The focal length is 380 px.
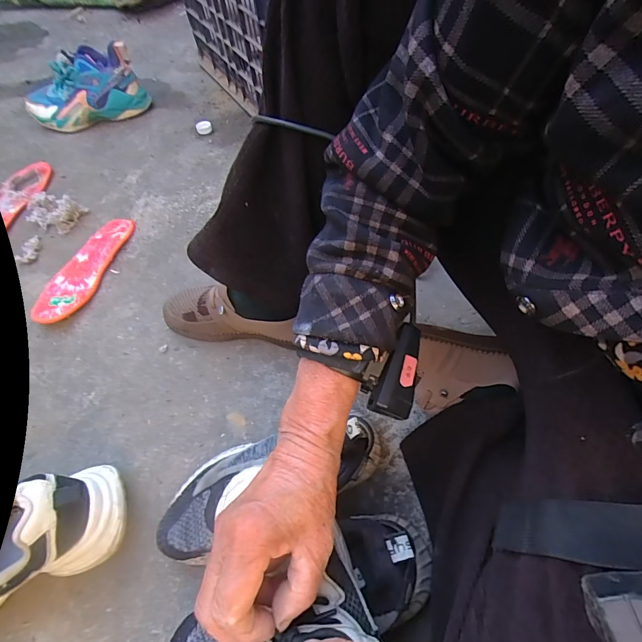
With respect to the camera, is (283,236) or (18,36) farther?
(18,36)

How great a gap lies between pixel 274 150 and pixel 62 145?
0.69 m

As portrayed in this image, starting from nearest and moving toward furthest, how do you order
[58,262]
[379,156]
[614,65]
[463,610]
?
[614,65]
[379,156]
[463,610]
[58,262]

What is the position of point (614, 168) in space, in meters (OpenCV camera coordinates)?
(0.120, -0.062, 0.155)

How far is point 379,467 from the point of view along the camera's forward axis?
1.367ft

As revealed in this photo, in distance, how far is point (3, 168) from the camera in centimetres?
75.3

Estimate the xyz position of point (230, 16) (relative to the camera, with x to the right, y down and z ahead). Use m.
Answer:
(-0.154, -0.519, 0.649)

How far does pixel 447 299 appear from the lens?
0.53 m

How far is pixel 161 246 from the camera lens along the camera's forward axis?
61.0 centimetres

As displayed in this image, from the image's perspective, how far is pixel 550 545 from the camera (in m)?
0.23

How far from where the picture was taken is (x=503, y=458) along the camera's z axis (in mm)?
335

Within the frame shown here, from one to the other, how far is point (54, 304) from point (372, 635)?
0.55m

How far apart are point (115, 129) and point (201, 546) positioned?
80.8 centimetres

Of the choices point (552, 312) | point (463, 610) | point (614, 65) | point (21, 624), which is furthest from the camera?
point (21, 624)

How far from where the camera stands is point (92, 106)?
30.52 inches

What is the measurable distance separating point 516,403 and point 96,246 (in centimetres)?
62.2

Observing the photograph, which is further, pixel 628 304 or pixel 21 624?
pixel 21 624

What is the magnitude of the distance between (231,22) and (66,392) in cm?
65.2

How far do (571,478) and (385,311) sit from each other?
0.15 metres

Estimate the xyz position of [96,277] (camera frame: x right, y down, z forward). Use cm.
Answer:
(-33.4, -6.5, 56.7)

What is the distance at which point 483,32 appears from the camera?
169 mm

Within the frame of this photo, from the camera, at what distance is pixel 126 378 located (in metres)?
0.49

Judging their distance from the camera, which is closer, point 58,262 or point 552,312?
point 552,312
